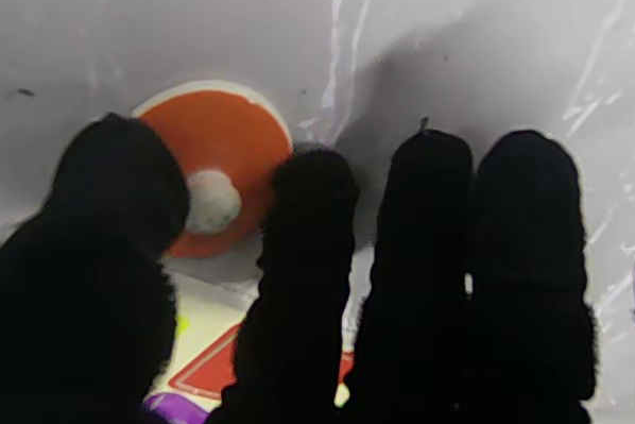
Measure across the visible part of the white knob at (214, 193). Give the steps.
Real size ≈ 1.3 cm
Edge pixels: (213, 234), (215, 170)
Size in the image = √((215 − 213)² + (234 − 170)²) = 64 px
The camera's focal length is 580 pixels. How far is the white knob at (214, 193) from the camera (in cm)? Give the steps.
Distance = focal length × real size ÷ size in the image = 580 × 1.3 ÷ 64 = 11.8 cm
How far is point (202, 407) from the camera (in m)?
0.20
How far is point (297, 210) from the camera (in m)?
0.12
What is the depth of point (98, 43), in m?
0.11
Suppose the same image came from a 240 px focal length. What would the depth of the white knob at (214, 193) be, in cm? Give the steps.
Distance = focal length × real size ÷ size in the image = 240 × 1.3 ÷ 64 = 4.9 cm
